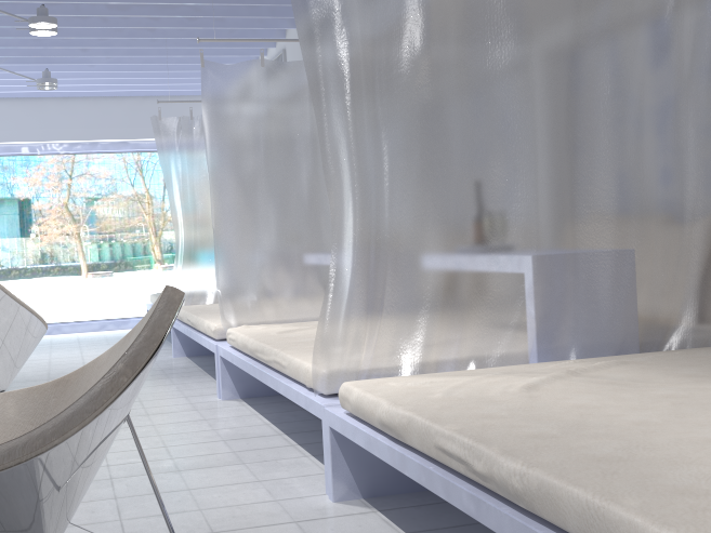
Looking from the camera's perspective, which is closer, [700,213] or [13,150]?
[700,213]

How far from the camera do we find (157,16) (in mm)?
6602

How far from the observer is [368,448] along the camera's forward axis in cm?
269

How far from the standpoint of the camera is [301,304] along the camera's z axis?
17.8 feet

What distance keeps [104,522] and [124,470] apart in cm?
69

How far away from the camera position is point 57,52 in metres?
7.71

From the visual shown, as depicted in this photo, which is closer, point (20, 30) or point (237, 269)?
point (237, 269)

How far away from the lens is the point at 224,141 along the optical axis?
5.22 meters

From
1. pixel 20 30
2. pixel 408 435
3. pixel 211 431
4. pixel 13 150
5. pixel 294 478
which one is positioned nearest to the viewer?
pixel 408 435

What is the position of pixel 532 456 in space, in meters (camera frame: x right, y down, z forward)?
(0.35, 0.37, 1.89)

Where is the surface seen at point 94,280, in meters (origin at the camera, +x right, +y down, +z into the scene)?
(-3.18, 0.17, 11.60)

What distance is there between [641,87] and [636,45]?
0.48ft

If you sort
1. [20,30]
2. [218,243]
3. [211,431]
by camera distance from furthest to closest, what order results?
[20,30]
[218,243]
[211,431]

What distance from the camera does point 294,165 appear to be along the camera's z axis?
538 cm

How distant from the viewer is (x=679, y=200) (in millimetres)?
3553

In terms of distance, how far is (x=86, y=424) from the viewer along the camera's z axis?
1.84 metres

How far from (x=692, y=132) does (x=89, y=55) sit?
5593mm

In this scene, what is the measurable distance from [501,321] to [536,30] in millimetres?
1004

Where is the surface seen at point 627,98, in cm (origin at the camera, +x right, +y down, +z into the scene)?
(96, -59, 343)

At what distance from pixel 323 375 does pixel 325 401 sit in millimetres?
107

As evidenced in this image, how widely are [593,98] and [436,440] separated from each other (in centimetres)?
170

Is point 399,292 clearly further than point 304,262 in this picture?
No

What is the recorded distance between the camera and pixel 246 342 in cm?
454
